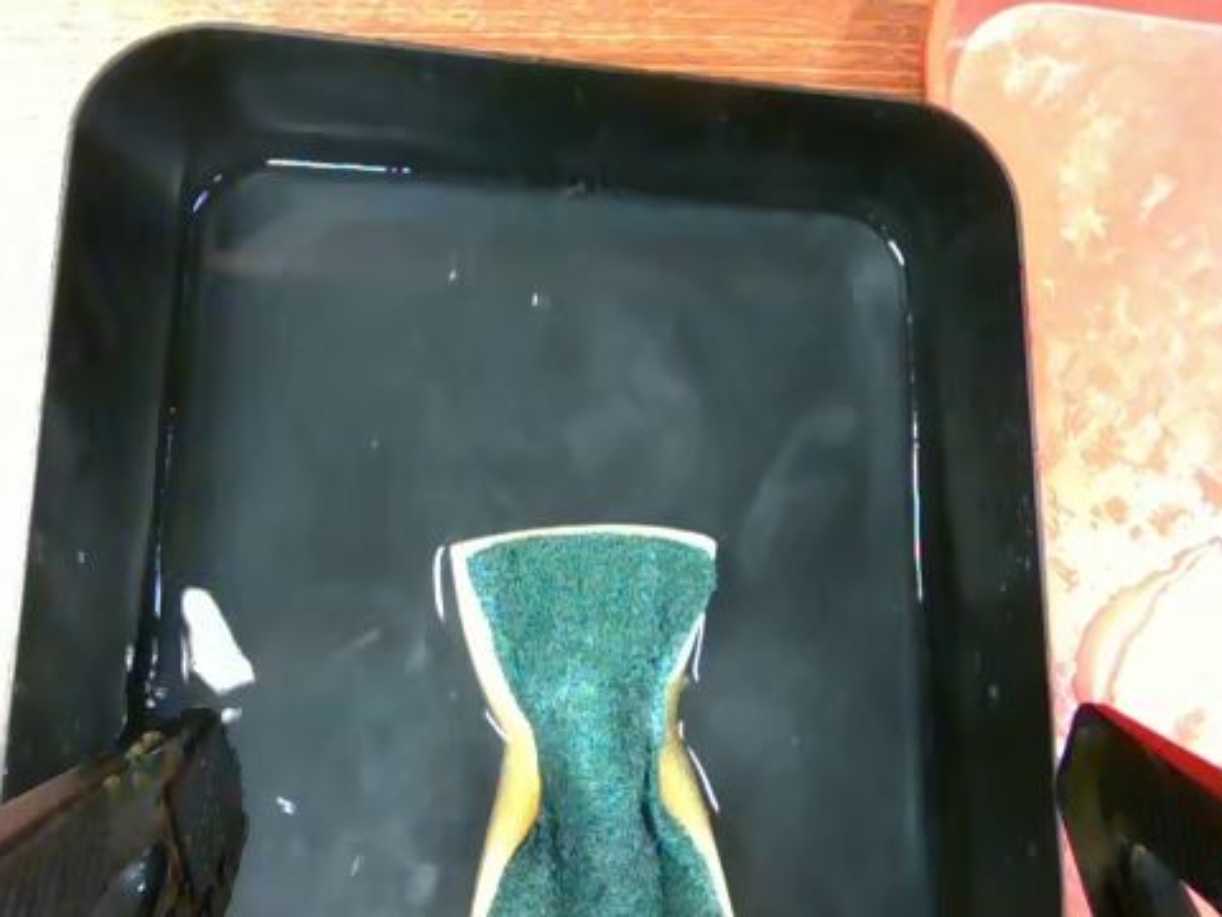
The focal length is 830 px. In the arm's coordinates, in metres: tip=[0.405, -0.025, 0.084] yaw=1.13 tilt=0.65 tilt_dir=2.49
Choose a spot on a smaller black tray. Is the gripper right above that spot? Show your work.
Smaller black tray: at (548, 329)
Where the gripper would land: (592, 694)
Gap right in the picture: about -0.009 m
Gap up in the picture: about 0.080 m
Picture right, in the arm's axes = (cos(yaw), sin(yaw)) = (cos(1.13), sin(1.13)) = (0.427, 0.904)
Picture up, in the arm's axes = (-sin(yaw), cos(yaw)) = (-0.904, 0.427)
Move = gap right * picture right + gap up * picture up = -0.009 * (0.427, 0.904) + 0.080 * (-0.904, 0.427) = (-0.076, 0.026) m
Goal = tip + move = (0.405, -0.025) + (-0.076, 0.026) = (0.329, 0.001) m
Distance to move = sqrt((-0.076)^2 + 0.026^2) = 0.080 m
Lined up (within 0.02 m)? 0.080 >= 0.02, so no
